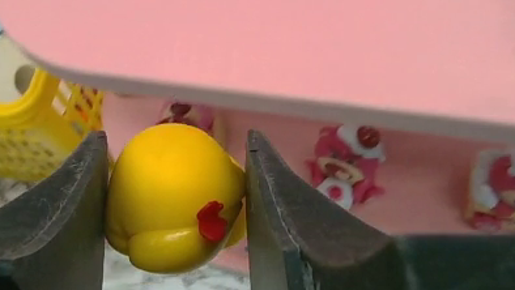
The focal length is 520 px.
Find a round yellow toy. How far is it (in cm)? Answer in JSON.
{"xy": [175, 191], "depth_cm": 11.8}
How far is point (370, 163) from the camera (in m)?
0.295
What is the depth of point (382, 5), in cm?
20.1
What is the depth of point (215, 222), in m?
0.117
